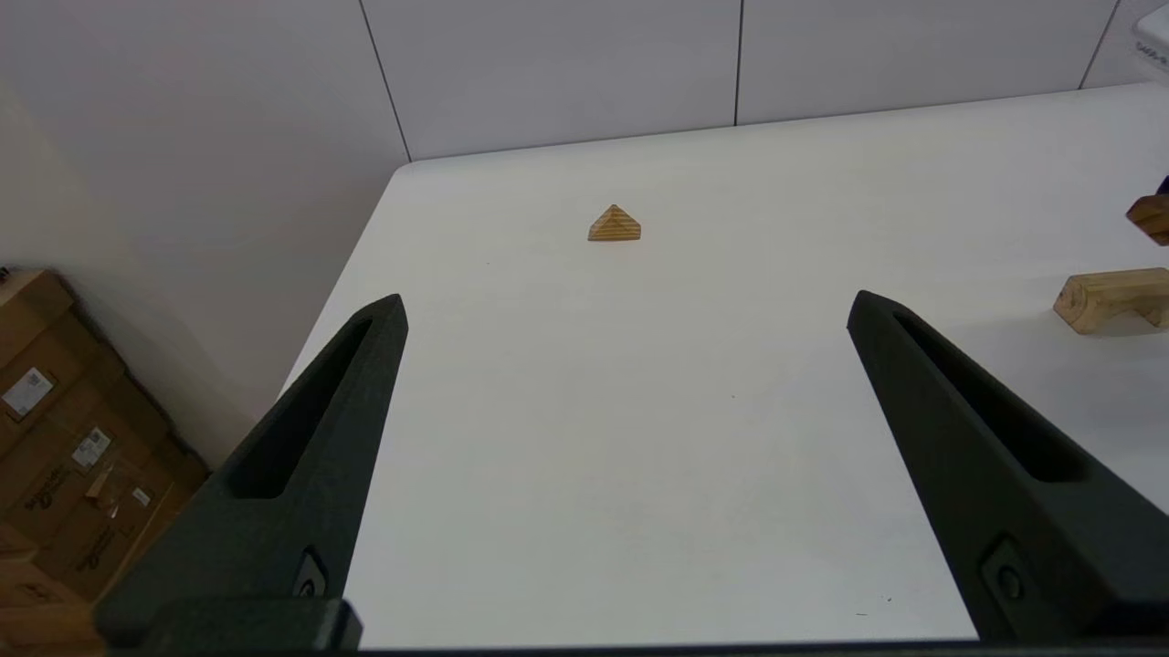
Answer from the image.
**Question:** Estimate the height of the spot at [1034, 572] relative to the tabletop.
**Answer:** Its height is 8.8 inches.

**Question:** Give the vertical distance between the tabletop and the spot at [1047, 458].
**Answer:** It's 8.9 inches up.

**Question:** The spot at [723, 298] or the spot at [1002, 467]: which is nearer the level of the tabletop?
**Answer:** The spot at [723, 298] is lower.

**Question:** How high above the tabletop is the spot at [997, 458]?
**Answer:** Its height is 9.0 inches.

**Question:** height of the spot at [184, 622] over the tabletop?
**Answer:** It's 9.5 inches up.

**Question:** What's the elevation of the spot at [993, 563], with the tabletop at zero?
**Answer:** It's 8.6 inches up.

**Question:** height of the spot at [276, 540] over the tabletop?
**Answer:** It's 9.3 inches up.

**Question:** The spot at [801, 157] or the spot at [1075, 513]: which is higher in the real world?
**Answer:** The spot at [1075, 513] is higher.

